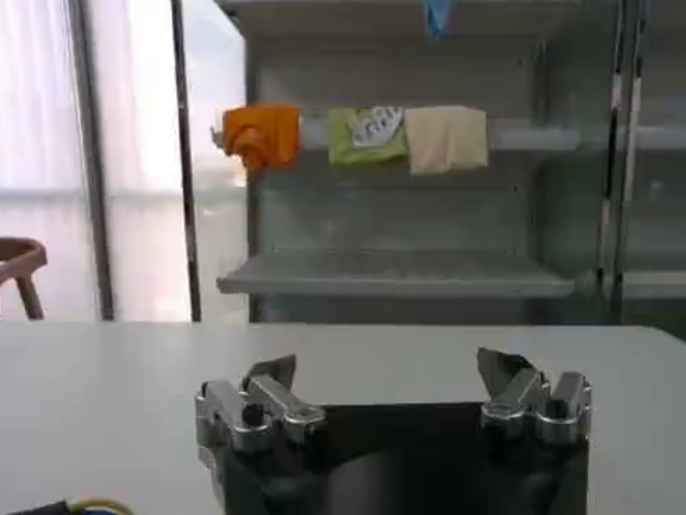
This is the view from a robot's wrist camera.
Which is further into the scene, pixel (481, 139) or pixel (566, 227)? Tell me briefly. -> That would be pixel (566, 227).
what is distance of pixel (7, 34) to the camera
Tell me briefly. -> About 1.8 metres.
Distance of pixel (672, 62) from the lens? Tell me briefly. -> It's roughly 1.3 metres from the lens.
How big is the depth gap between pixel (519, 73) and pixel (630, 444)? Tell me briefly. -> 1.1 metres more distance.
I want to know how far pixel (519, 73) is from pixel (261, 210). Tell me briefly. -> I'd say 0.9 metres.
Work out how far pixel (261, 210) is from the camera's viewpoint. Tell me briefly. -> Pixel (261, 210) sits about 1.6 metres away.
